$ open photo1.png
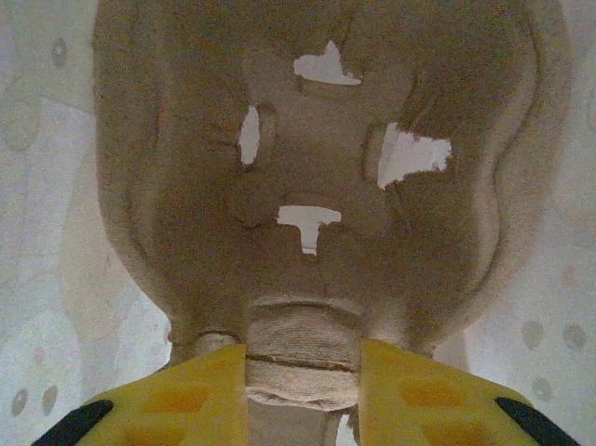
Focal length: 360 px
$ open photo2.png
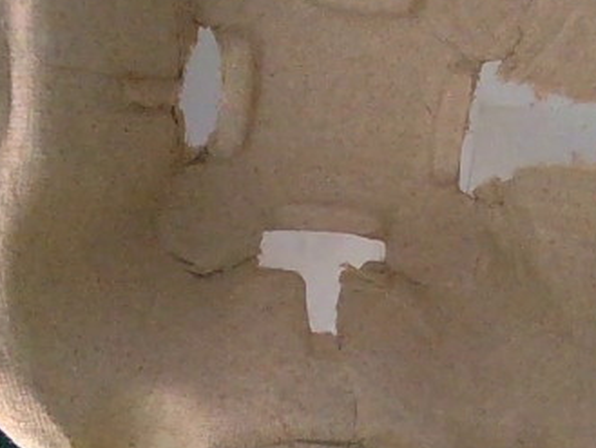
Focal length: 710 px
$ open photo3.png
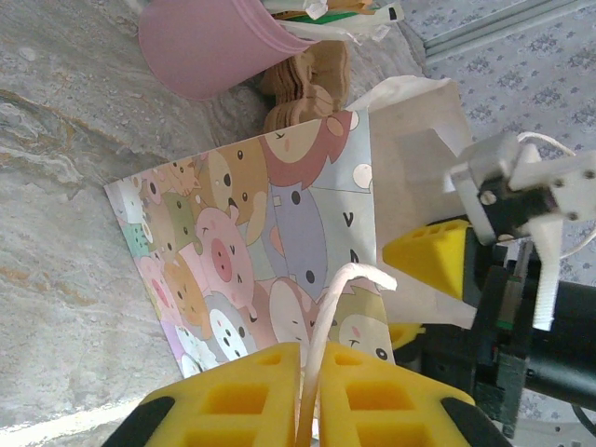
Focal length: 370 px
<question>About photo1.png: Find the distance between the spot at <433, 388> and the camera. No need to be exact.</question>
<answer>Somewhere near 7 cm.</answer>
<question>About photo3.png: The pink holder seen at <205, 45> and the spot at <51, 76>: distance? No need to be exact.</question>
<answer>13 cm or so.</answer>
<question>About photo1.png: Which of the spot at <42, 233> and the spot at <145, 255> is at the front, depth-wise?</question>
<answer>The spot at <145, 255> is closer.</answer>
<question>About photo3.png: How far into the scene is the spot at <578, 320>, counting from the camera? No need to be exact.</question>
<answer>Maybe 16 cm.</answer>
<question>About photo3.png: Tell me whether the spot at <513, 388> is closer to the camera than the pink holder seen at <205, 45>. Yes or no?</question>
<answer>yes</answer>
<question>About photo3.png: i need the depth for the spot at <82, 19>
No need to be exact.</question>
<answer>I'd say 31 cm.</answer>
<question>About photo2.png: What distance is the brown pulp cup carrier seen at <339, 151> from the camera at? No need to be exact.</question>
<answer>The depth is 11 cm.</answer>
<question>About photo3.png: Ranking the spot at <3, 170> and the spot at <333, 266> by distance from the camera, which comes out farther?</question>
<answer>The spot at <3, 170> is the more distant one.</answer>
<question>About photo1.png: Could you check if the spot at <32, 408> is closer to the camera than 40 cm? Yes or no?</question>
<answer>yes</answer>
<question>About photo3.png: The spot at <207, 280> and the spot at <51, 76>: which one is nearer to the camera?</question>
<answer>That would be the spot at <207, 280>.</answer>
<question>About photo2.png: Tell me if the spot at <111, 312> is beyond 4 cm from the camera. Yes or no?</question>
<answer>yes</answer>
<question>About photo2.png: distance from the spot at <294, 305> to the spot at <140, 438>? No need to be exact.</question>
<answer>They're about 3 cm apart.</answer>
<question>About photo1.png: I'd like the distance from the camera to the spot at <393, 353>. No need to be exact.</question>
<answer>It's 8 cm away.</answer>
